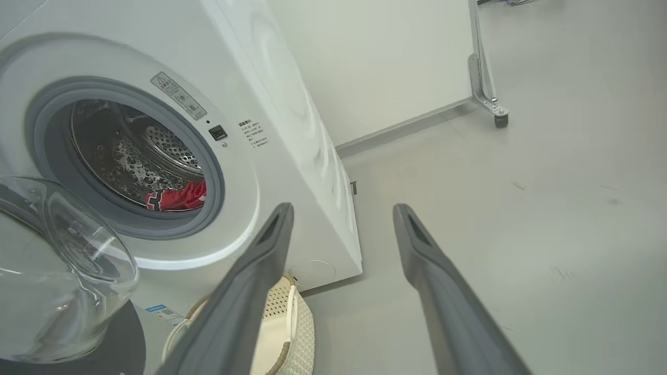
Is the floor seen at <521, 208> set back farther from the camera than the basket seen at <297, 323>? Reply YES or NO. YES
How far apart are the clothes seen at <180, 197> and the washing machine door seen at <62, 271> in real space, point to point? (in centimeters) It comes to 28.3 centimeters.
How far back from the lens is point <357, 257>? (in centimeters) Somewhere near 60.0 centimeters.
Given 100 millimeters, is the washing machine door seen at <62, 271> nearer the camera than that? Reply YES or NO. NO
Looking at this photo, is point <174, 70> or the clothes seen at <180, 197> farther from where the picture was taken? The clothes seen at <180, 197>.
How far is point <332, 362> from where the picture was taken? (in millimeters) Point <332, 362> sits about 505 millimeters away.
